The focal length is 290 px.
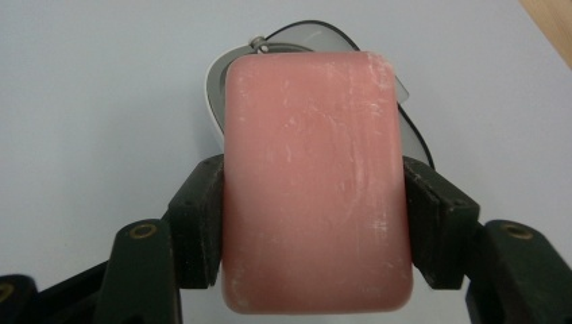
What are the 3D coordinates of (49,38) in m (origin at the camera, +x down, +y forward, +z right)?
(-0.089, 0.209, -0.170)

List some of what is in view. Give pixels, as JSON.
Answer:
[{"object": "dish", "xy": [217, 88]}]

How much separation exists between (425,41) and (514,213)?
0.473 ft

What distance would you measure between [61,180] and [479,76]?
0.30 metres

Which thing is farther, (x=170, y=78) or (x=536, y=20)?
(x=536, y=20)

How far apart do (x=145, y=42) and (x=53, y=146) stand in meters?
0.09

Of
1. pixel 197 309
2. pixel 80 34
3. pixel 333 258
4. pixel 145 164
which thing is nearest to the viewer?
pixel 333 258

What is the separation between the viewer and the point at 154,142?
18.9 centimetres

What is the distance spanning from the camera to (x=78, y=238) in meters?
0.17

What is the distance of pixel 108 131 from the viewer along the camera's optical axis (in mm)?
189

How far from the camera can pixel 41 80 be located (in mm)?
198

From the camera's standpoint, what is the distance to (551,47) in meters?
0.25

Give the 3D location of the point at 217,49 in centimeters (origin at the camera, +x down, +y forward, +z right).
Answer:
(-8.3, 21.6, -5.0)

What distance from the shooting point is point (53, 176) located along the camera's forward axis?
17.7 centimetres

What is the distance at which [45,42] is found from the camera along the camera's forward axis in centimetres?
20.8

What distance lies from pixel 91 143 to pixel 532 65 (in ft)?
1.10

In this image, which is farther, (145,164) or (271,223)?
(145,164)

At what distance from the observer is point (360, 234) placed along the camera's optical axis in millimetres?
75
